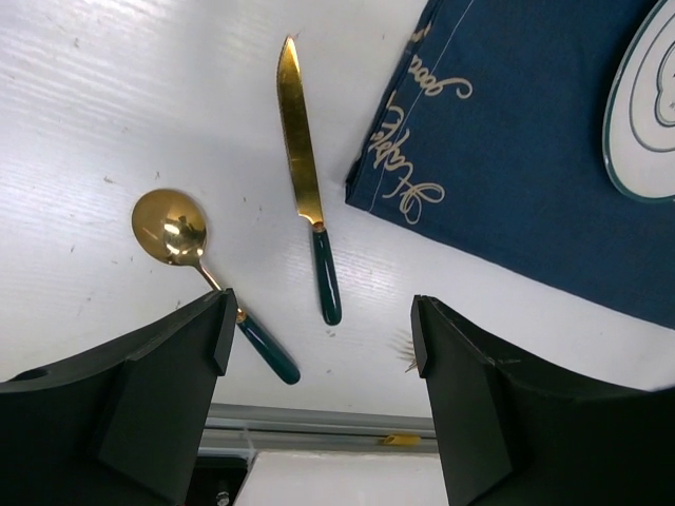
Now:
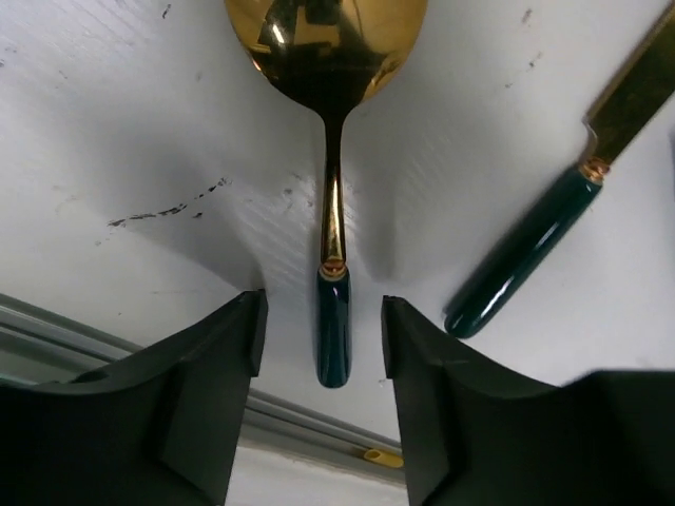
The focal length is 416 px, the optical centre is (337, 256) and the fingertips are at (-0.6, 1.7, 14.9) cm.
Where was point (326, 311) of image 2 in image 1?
[253, 338]
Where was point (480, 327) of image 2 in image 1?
[339, 309]
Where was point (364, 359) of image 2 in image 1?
[309, 358]
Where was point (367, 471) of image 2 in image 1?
[390, 453]
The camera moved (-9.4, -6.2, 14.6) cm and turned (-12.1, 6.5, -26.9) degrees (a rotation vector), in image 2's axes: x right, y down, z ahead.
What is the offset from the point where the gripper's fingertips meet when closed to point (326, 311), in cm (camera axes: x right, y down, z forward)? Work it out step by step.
Same point in image 1: (253, 338)
Lens distortion: small
Without the rotation = (253, 338) rotated by (12.1, -6.5, 26.9) degrees = (196, 195)
Parallax in x = 196 − 326 = -130 px
Pixels from centre = 196 − 337 = -141 px
Depth = (focal length × move right − pixels from centre × move ahead) / parallax = (416 × (-9.4) − (-141) × 14.6) / (-130) = (-3910.4 − (-2058.6)) / (-130) = -1851.8 / (-130) = 14.2 cm
Right of the camera = (x − centre x) × depth / focal length = (326 − 337) × 14.2 / 416 = -0.4 cm
Down from the camera = (y − centre y) × depth / focal length = (311 − 256) × 14.2 / 416 = 1.9 cm
From the fingertips = (right, down, depth) − fingertips = (-0.4, 1.9, 14.2) − (-0.6, 1.7, 14.9) = (0.2, 0.2, -0.7) cm
Between the fingers? yes
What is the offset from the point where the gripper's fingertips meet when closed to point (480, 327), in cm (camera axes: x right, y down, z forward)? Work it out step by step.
Same point in image 1: (339, 309)
Lens distortion: small
Without the rotation = (339, 309) rotated by (12.1, -6.5, 26.9) degrees = (289, 208)
Parallax in x = 289 − 480 = -191 px
Pixels from centre = 289 − 337 = -48 px
Depth = (focal length × move right − pixels from centre × move ahead) / parallax = (416 × (-9.4) − (-48) × 14.6) / (-191) = (-3910.4 − (-700.8)) / (-191) = -3209.6 / (-191) = 16.8 cm
Right of the camera = (x − centre x) × depth / focal length = (480 − 337) × 16.8 / 416 = 5.8 cm
Down from the camera = (y − centre y) × depth / focal length = (327 − 256) × 16.8 / 416 = 2.9 cm
From the fingertips = (right, down, depth) − fingertips = (5.8, 2.9, 16.8) − (-0.6, 1.7, 14.9) = (6.4, 1.2, 1.9) cm
Between the fingers? no
